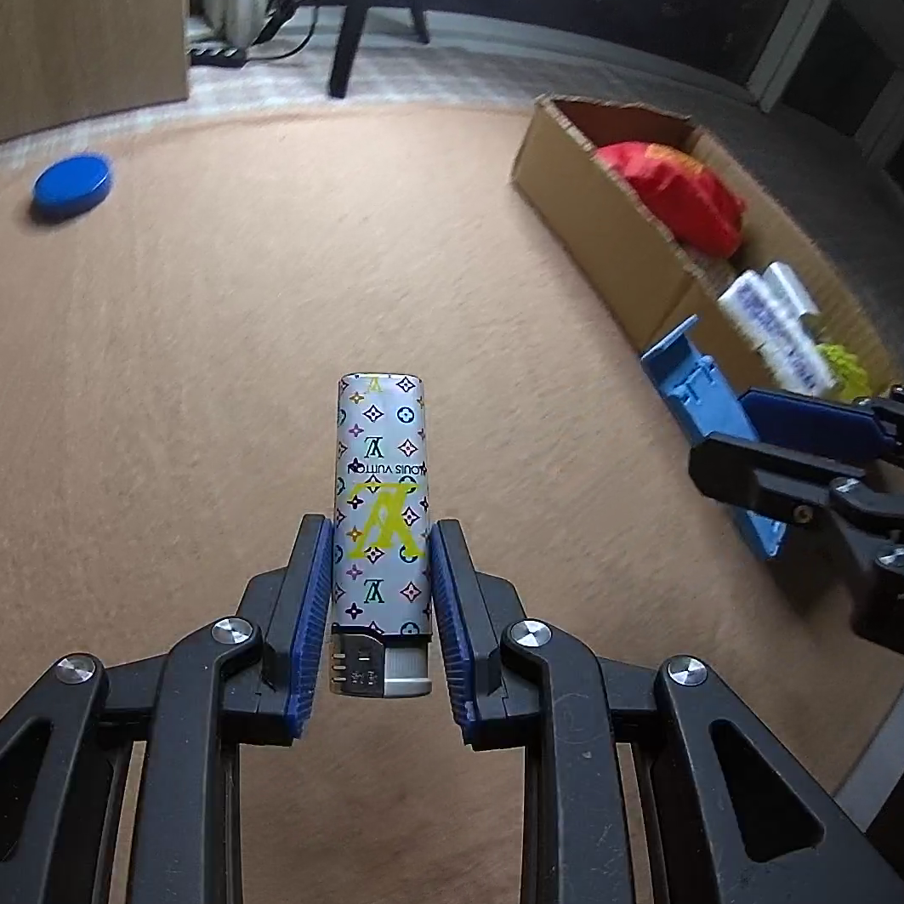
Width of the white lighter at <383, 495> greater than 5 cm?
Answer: No.
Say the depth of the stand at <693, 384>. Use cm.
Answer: 13.8
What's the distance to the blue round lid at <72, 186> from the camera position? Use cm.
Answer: 24.6
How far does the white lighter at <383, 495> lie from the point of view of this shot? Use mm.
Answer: 123
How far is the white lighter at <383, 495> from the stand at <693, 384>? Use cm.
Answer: 9.9
